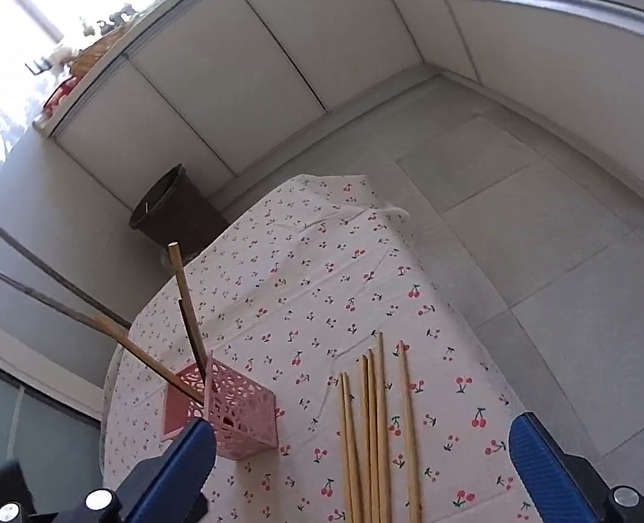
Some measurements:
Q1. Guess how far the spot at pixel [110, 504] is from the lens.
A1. 2.4 inches

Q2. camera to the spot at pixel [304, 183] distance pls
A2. 25.3 inches

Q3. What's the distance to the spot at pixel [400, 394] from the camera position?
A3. 12.4 inches

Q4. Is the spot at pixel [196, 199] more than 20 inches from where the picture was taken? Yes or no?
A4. yes

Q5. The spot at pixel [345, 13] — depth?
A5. 41.1 inches

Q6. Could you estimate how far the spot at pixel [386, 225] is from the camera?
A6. 18.8 inches

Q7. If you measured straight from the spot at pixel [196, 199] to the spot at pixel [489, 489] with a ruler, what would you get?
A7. 44.7 inches

